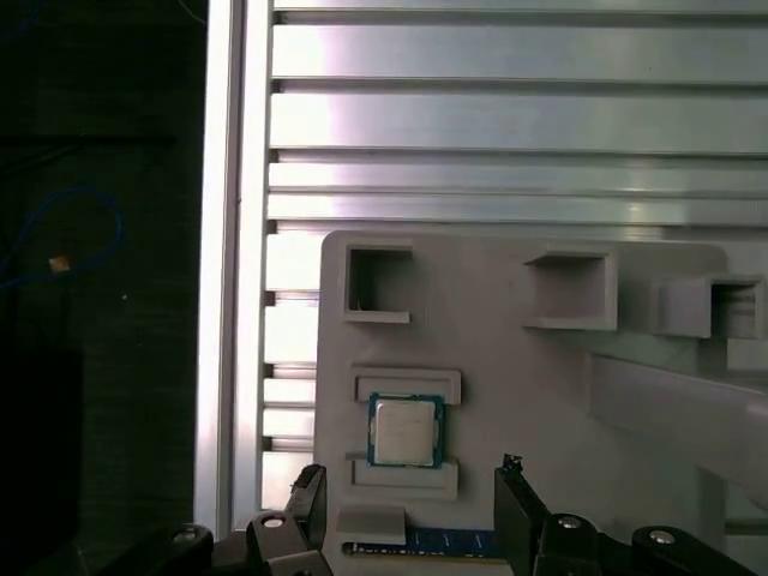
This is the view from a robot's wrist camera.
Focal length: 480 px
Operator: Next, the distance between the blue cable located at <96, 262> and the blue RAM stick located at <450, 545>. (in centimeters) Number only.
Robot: 118.2
